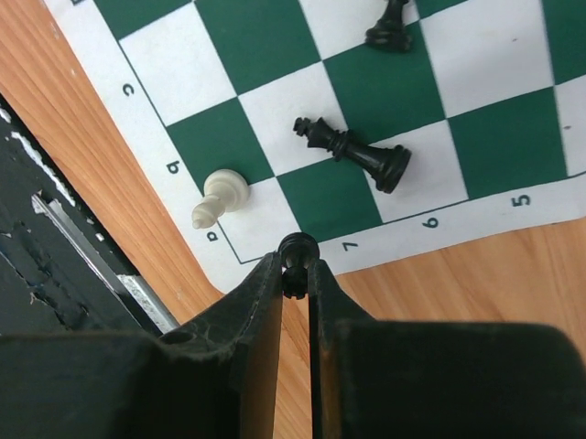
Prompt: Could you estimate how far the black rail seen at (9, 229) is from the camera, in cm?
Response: ~22 cm

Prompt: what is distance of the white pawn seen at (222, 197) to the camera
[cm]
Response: ~17 cm

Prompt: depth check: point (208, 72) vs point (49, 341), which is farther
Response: Point (208, 72)

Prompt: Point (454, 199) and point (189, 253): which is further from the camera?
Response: Point (189, 253)

